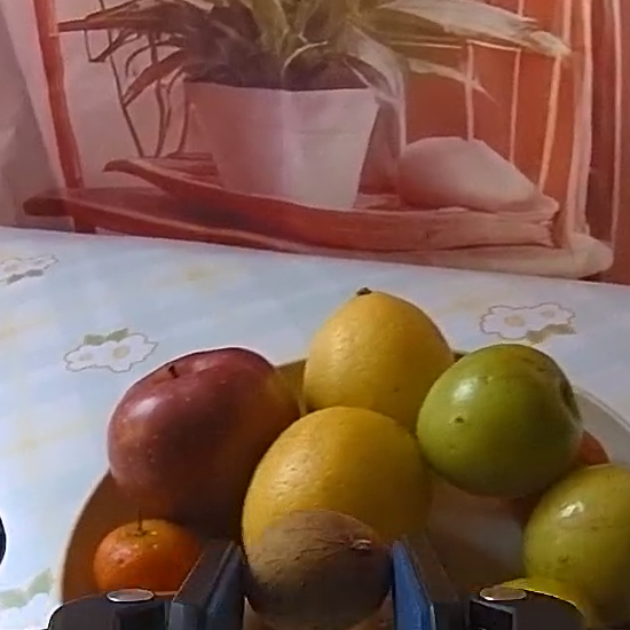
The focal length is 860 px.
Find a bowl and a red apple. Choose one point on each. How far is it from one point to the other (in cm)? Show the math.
Bowl: at (473, 535), depth ~ 27.9 cm
Red apple: at (194, 426), depth ~ 26.4 cm
Difference across the image ~ 9.8 cm
Depth difference = 27.9 - 26.4 = 1.5 cm
Straight-line distance = sqrt(difference across the image**2 + depth difference**2) = sqrt(9.8**2 + 1.5**2) = 9.9 cm
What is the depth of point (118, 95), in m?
0.60
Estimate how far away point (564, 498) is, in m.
0.23
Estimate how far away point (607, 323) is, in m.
0.39
